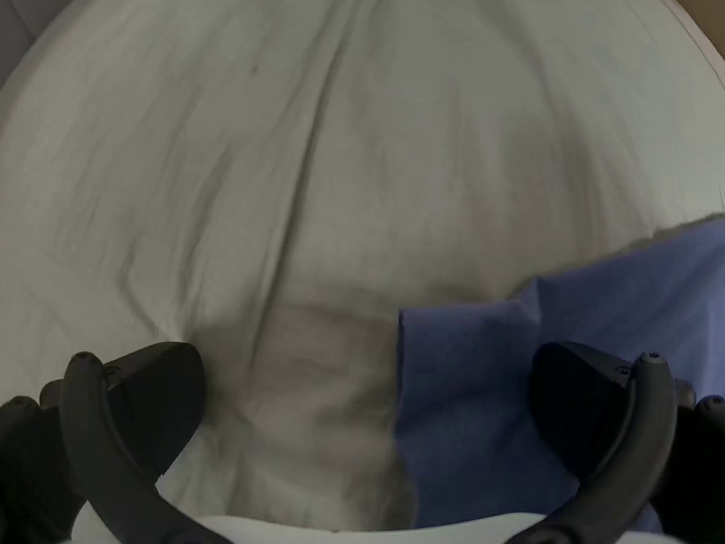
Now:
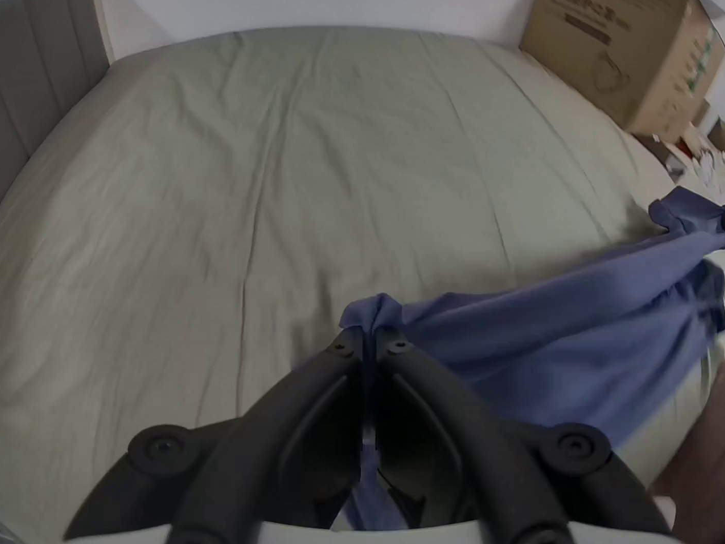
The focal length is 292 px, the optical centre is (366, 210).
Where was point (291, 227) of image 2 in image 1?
[418, 129]
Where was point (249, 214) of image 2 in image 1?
[307, 83]
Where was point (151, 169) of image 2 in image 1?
[148, 14]
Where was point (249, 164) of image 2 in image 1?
out of view
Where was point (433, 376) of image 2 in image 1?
on the gripper
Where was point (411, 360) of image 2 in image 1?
on the gripper
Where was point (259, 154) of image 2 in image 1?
out of view
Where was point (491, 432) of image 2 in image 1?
on the gripper
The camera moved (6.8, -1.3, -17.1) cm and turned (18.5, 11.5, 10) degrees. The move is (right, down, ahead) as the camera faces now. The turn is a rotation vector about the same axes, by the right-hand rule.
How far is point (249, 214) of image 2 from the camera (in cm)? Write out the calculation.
In image 1: (307, 83)
Lens distortion: too large to triangulate
Depth ~ 28.1 cm
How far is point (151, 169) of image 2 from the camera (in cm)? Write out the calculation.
In image 1: (148, 14)
Lens distortion: too large to triangulate
Depth ~ 31.3 cm
